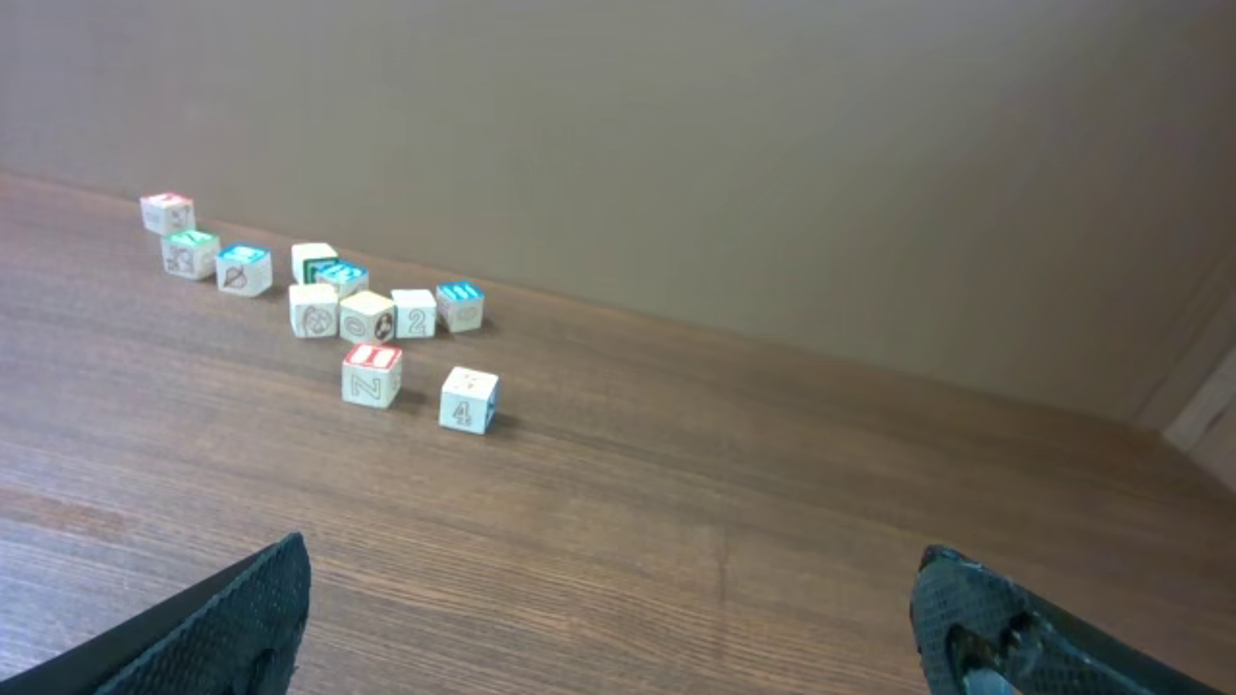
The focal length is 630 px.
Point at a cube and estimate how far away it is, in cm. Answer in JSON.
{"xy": [470, 389], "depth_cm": 39.8}
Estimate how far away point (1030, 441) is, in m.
0.555
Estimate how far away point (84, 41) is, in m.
0.570
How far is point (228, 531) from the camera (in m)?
0.301
